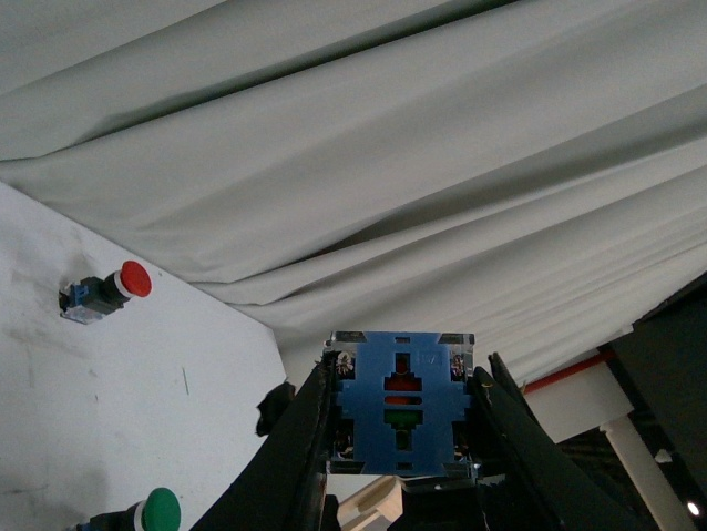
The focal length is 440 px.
Comparing how far the spot at (516, 460) and the spot at (218, 252) are from the camera, the farther is the spot at (218, 252).
The range from the camera to the spot at (259, 493) is 2.4 inches.
Of the spot at (574, 187) and the spot at (214, 198), the camera is closer to the spot at (214, 198).
Measured from the camera, the spot at (350, 316) is 36.1 inches away.
The spot at (633, 166) and the spot at (218, 252) are 25.9 inches apart.
The z-distance from the camera to the spot at (633, 166) is 27.9 inches.
As the crow flies, the spot at (350, 316) to the spot at (516, 460) is 33.5 inches.
